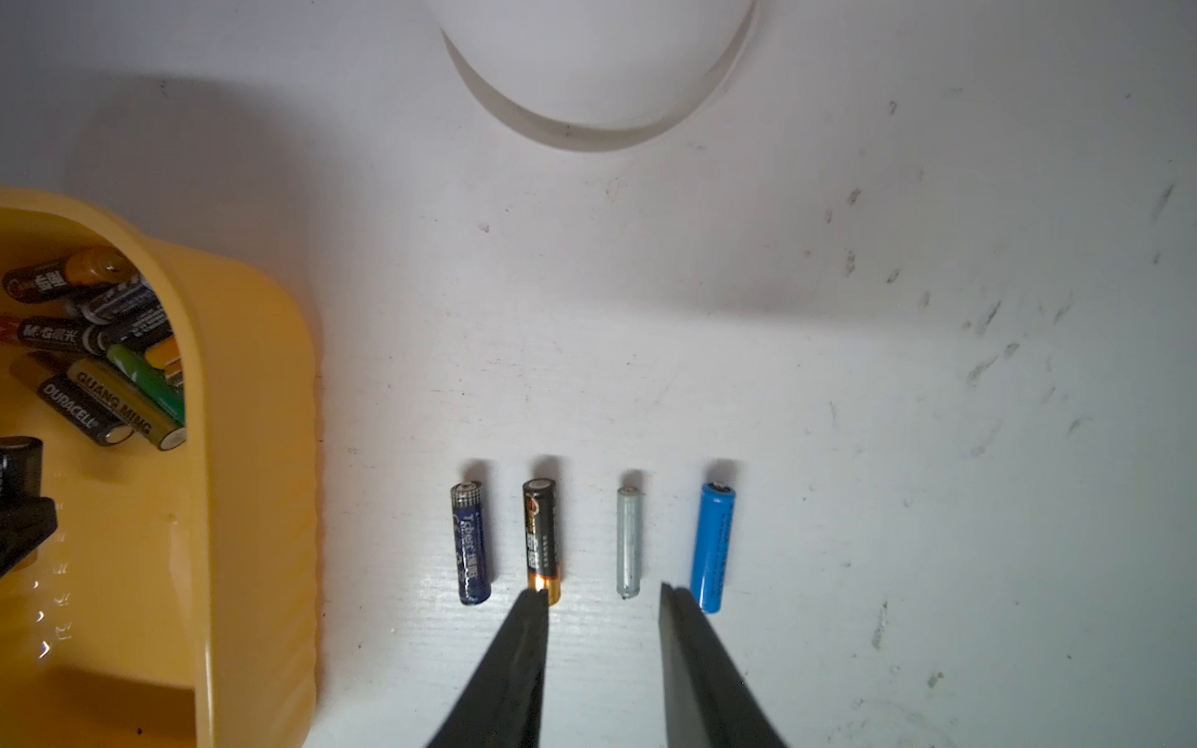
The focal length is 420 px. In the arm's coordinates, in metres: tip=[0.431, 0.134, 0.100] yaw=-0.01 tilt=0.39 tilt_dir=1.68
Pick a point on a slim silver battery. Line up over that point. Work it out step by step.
Slim silver battery: pixel (629, 494)
Going straight down, the gripper lands at: (609, 479)
Offset right in the image: about 0.008 m
Offset up in the image: about -0.004 m
Image right, in the arm's axes = (cos(yaw), sin(yaw)) = (cos(-0.01), sin(-0.01)) = (1.000, -0.010)
Image up, in the arm's axes = (-sin(yaw), cos(yaw)) = (0.010, 1.000)
Move = offset right * image right + offset up * image up = 0.008 * (1.000, -0.010) + (-0.004) * (0.010, 1.000) = (0.008, -0.004) m
Target = tip + move = (0.431, 0.134) + (0.008, -0.004) = (0.439, 0.130) m
Length of the move = sqrt(0.008^2 + (-0.004)^2) = 0.009 m
Already lined up (within 0.02 m)? 0.009 < 0.02, so yes
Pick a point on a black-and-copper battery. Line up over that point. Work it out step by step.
Black-and-copper battery: pixel (538, 489)
Going straight down, the gripper lands at: (609, 479)
Offset right in the image: about -0.030 m
Offset up in the image: about -0.001 m
Image right, in the arm's axes = (cos(yaw), sin(yaw)) = (cos(-0.01), sin(-0.01)) = (1.000, -0.010)
Image up, in the arm's axes = (-sin(yaw), cos(yaw)) = (0.010, 1.000)
Move = offset right * image right + offset up * image up = -0.030 * (1.000, -0.010) + (-0.001) * (0.010, 1.000) = (-0.030, -0.001) m
Target = tip + move = (0.431, 0.134) + (-0.030, -0.001) = (0.401, 0.133) m
Length of the move = sqrt((-0.030)^2 + (-0.001)^2) = 0.030 m
Already lined up (within 0.02 m)? 0.030 >= 0.02, so no
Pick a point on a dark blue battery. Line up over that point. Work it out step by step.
Dark blue battery: pixel (467, 492)
Going straight down, the gripper lands at: (609, 479)
Offset right in the image: about -0.060 m
Offset up in the image: about -0.004 m
Image right, in the arm's axes = (cos(yaw), sin(yaw)) = (cos(-0.01), sin(-0.01)) = (1.000, -0.010)
Image up, in the arm's axes = (-sin(yaw), cos(yaw)) = (0.010, 1.000)
Move = offset right * image right + offset up * image up = -0.060 * (1.000, -0.010) + (-0.004) * (0.010, 1.000) = (-0.060, -0.003) m
Target = tip + move = (0.431, 0.134) + (-0.060, -0.003) = (0.371, 0.131) m
Length of the move = sqrt((-0.060)^2 + (-0.003)^2) = 0.060 m
Already lined up (within 0.02 m)? 0.060 >= 0.02, so no
